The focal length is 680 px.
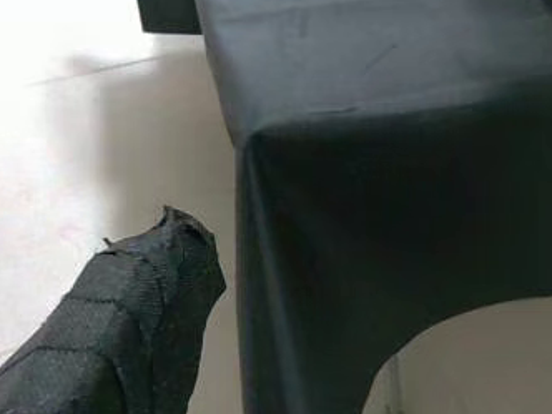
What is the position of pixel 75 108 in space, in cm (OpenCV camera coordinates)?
(-33.6, -16.9, 118.8)

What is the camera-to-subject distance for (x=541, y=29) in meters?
0.248

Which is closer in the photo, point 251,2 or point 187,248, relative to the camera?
point 187,248

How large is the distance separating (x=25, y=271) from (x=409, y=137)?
0.849m

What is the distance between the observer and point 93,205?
1049 millimetres

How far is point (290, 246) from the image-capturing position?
25.4 cm

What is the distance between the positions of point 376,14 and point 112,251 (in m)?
0.196

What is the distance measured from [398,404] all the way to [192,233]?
748mm

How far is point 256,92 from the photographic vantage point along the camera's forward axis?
0.232 metres

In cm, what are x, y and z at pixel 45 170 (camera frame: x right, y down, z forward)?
(-35.3, -6.0, 110.1)

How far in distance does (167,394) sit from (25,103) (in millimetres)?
1206

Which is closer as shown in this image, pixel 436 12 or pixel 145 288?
pixel 145 288

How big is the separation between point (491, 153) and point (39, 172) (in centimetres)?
96.4

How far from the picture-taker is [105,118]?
46.03 inches

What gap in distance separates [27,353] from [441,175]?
195 millimetres

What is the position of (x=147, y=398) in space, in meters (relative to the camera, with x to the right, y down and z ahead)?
(-0.014, 0.022, 0.081)

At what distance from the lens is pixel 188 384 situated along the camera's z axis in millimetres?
96

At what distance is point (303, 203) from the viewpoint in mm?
242

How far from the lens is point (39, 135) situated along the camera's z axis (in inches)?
45.31

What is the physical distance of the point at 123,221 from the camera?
1.023 meters
